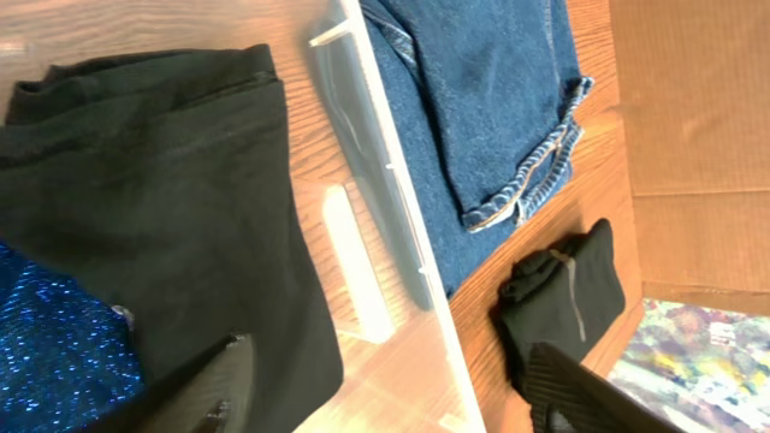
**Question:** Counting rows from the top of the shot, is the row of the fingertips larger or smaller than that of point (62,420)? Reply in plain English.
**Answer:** The row number is smaller for the fingertips.

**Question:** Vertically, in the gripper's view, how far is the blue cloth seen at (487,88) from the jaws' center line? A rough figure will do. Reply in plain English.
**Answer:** In gripper coordinates, the vertical delta from the gripper's pointing axis to the blue cloth seen at (487,88) is 3 centimetres up.

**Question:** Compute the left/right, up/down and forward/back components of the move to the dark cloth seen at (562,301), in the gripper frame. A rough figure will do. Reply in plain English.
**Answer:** In the end effector's own frame, reaching the dark cloth seen at (562,301) takes a move of 20 centimetres right, 21 centimetres down and 29 centimetres forward.

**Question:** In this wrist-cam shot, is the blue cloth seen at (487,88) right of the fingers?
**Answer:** yes

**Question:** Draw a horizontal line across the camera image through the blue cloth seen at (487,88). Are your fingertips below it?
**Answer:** Yes.

